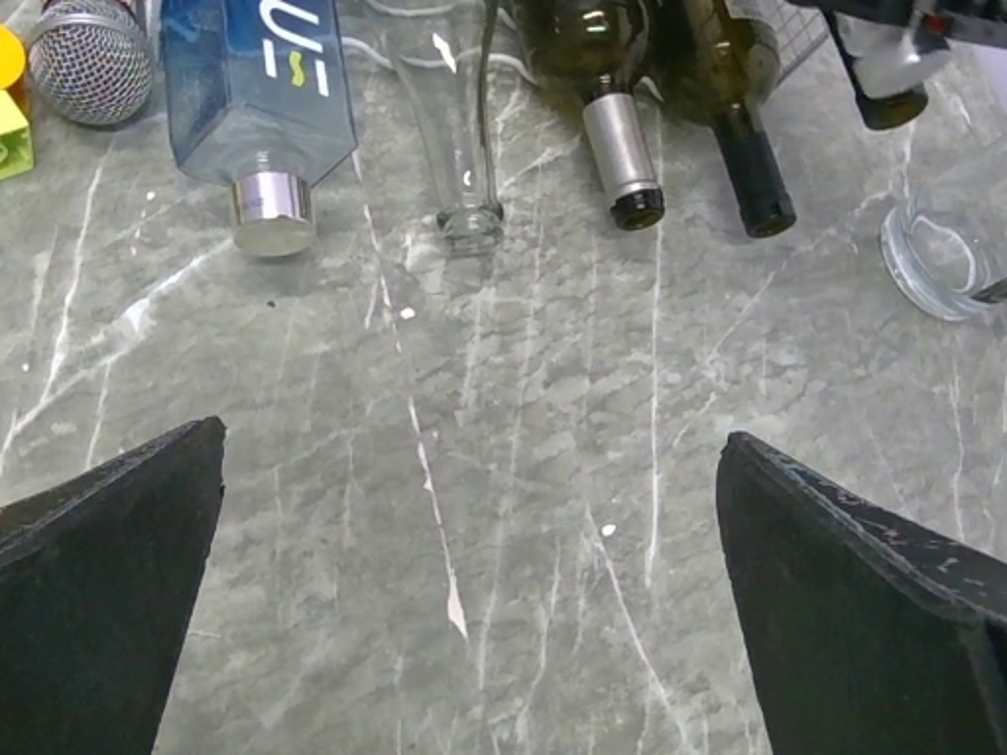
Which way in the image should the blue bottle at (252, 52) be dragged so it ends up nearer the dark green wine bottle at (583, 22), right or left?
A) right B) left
A
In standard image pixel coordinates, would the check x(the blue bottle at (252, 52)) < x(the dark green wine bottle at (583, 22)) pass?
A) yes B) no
A
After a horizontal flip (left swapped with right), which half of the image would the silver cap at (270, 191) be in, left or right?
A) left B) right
B
